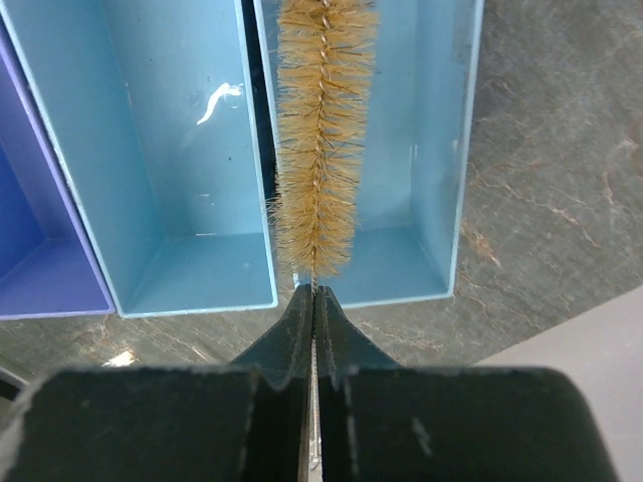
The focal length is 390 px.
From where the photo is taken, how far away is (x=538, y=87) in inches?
8.32

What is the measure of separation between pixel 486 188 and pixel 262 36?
17.0cm

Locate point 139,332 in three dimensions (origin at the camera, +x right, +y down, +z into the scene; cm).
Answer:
(-13.1, 6.6, 28.3)

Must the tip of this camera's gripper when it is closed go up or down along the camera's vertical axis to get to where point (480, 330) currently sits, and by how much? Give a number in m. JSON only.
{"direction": "down", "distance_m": 0.049}

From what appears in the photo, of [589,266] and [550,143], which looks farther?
[589,266]

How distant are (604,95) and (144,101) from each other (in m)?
0.248

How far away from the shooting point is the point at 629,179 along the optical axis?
0.244 meters

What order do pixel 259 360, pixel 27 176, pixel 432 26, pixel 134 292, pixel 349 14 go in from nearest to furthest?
pixel 259 360
pixel 349 14
pixel 432 26
pixel 134 292
pixel 27 176

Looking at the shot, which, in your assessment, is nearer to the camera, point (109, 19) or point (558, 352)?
point (109, 19)

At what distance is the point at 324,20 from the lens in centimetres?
10.4

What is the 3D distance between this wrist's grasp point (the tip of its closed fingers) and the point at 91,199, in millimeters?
99

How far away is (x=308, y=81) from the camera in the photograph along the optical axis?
0.110 m

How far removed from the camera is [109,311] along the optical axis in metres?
0.176

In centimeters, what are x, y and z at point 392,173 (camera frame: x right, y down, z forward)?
(4.2, -4.0, 22.6)

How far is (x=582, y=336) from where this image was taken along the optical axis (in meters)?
0.317

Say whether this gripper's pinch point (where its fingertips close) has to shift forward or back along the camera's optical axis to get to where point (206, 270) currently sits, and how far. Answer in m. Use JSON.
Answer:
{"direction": "forward", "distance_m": 0.057}

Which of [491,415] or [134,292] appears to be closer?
[491,415]

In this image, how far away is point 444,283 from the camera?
0.187 meters

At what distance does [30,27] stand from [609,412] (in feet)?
1.340

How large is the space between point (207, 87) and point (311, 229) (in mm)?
115

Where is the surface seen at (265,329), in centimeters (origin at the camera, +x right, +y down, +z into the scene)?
(-4.0, 6.5, 28.9)

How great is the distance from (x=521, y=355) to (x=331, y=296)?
0.265 meters

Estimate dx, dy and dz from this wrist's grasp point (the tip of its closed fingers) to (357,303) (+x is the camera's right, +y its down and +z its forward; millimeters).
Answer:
(19, 8, 35)

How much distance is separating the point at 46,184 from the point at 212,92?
0.355 feet

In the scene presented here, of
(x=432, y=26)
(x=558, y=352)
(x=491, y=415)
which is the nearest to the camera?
(x=491, y=415)

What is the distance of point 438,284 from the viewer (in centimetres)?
18.9

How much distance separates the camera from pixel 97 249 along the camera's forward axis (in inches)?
6.36
